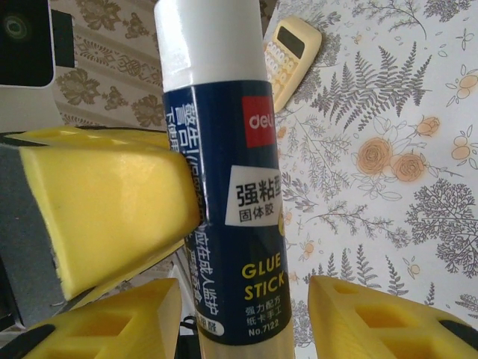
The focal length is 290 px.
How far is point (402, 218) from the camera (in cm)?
26.2
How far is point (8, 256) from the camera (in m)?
0.073
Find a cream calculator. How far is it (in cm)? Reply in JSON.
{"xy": [293, 48], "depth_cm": 44.0}
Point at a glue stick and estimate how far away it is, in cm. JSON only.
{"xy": [218, 91], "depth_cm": 5.6}
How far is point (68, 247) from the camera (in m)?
0.061
